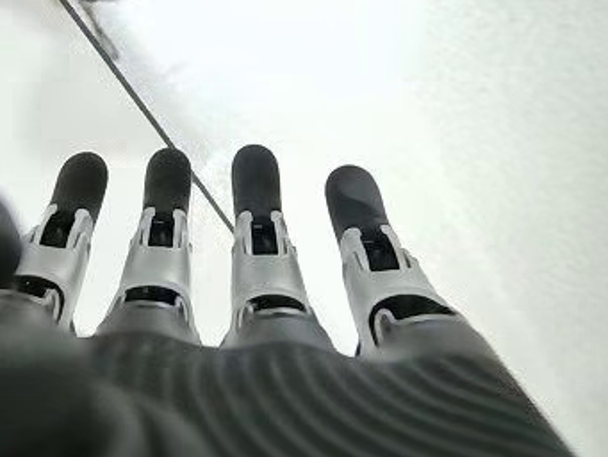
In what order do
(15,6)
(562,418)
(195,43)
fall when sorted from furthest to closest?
(562,418), (195,43), (15,6)

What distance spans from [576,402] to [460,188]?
0.379 m

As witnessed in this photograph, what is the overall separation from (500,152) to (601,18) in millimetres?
162

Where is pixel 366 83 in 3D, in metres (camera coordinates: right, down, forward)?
(0.067, -0.161, 0.608)

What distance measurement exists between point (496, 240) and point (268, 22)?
384 millimetres

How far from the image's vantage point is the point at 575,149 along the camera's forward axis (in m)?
0.680

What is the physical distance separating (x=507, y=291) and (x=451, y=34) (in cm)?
33.9

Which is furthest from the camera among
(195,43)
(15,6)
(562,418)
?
(562,418)

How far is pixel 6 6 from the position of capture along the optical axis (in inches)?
14.03

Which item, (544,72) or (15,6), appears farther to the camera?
(544,72)

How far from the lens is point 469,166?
0.673 metres

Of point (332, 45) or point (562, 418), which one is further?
point (562, 418)

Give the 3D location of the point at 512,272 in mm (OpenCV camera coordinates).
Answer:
(247, 50, 750)

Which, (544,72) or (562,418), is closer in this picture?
(544,72)

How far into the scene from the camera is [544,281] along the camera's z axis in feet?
2.497

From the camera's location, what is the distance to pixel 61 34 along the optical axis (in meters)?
0.428

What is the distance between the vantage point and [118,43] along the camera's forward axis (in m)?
0.542

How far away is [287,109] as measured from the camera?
2.001 ft

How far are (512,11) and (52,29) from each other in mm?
463

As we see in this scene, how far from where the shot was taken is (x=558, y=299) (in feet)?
2.549

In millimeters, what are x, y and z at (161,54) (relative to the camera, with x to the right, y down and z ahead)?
(-153, -192, 555)

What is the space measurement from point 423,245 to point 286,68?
0.928 ft

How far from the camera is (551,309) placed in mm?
784
